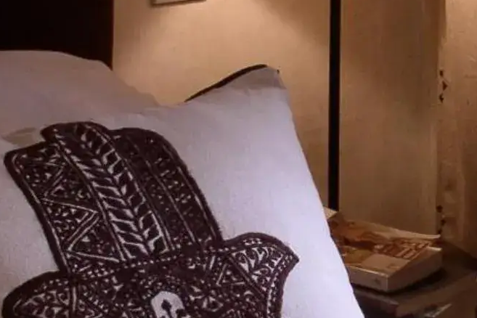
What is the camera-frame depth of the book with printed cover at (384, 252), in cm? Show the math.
Edges: (330, 233), (443, 263)
Real size across the line of sight ≈ 15.1 cm
Apparent size = √((443 - 330)² + (263 - 233)²) = 117 px
Focal length ≈ 1540 px
Distance = focal length × real size / apparent size = 1540 × 15.1 / 117 = 198.8 cm
